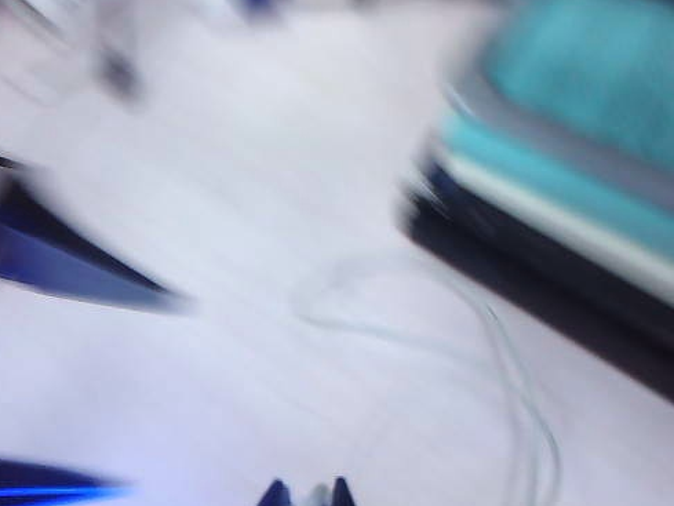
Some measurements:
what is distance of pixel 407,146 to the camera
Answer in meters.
Looks like 0.497m.
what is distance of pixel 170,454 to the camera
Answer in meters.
Looks like 0.441m.
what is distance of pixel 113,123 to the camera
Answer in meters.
Looks like 0.580m.
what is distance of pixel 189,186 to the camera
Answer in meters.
Looks like 0.532m.
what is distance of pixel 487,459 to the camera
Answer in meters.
Looks like 0.389m.
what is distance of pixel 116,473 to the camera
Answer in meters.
Looks like 0.444m.
